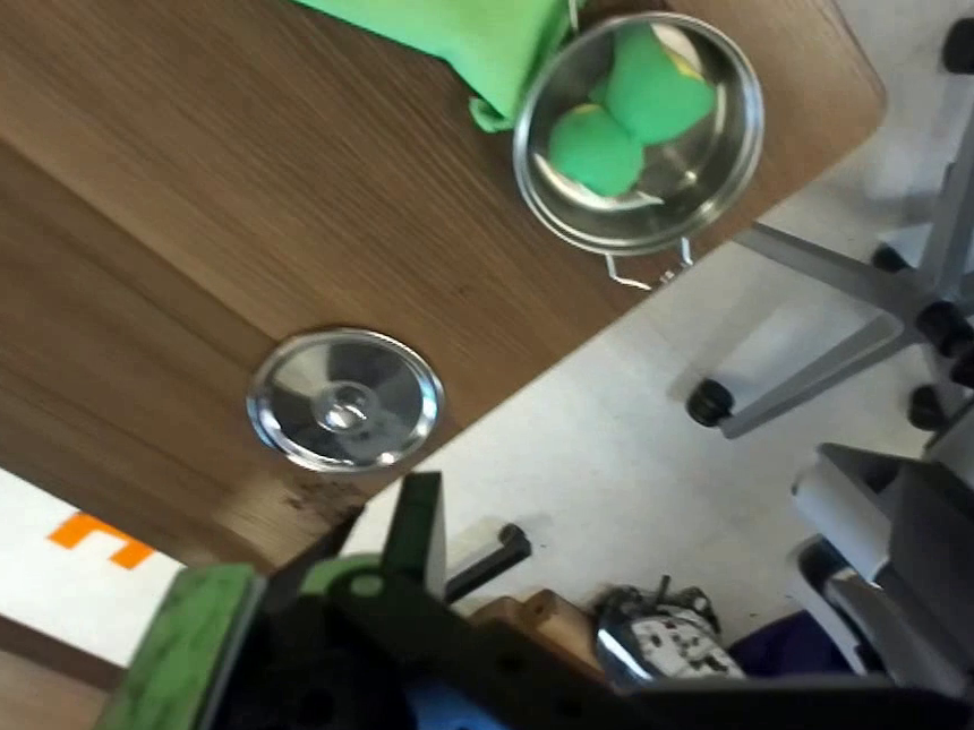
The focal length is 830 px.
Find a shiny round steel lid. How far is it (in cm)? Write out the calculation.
Location: (343, 403)
Edges: (247, 400), (442, 400)
Size in pixels = 442 - 247 = 195 px
Physical size ≈ 9.8 cm
Depth = focal length · physical size / size in pixels = 830 · 9.8 / 195 = 41.7 cm
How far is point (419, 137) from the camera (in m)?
0.347
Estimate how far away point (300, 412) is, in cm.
42.8
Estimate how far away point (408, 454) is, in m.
0.451
